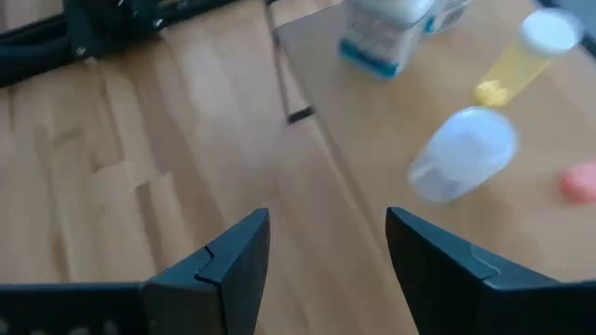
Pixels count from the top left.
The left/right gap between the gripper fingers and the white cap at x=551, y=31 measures 5 inches to the right.
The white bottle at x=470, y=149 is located 3 inches from the end effector's fingertips.
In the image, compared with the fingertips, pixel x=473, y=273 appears lower.
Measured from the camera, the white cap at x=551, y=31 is 6 inches away.
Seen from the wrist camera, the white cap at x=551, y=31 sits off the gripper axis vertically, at 3 inches up.
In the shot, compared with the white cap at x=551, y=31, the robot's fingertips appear lower.
